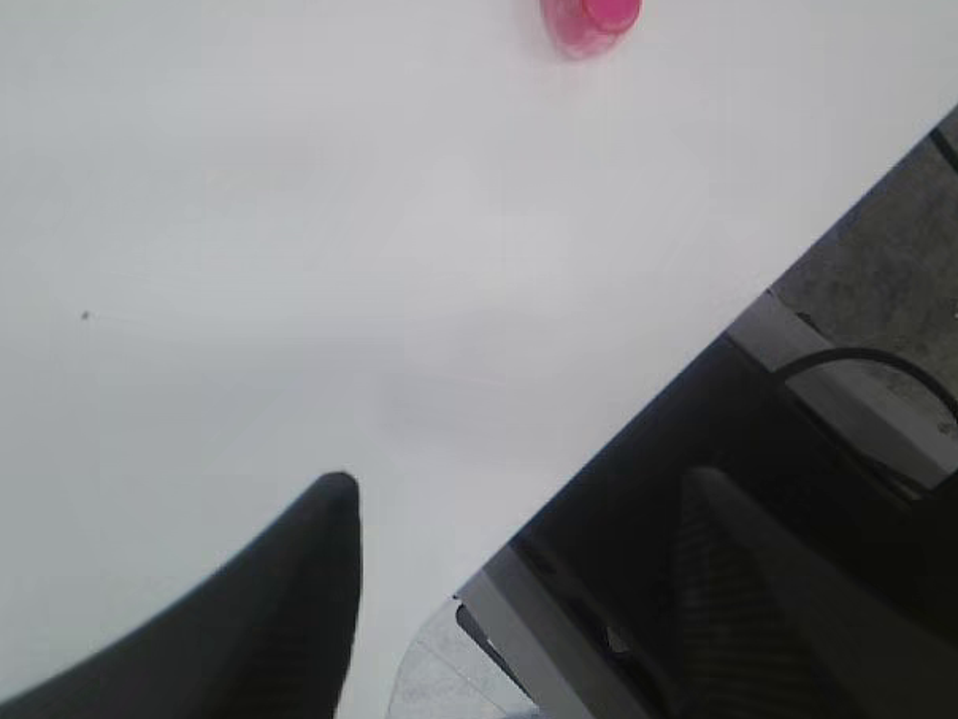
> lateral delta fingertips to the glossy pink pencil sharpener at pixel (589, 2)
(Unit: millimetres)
19 mm to the right.
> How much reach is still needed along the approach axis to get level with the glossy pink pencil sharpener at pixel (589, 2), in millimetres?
128 mm.
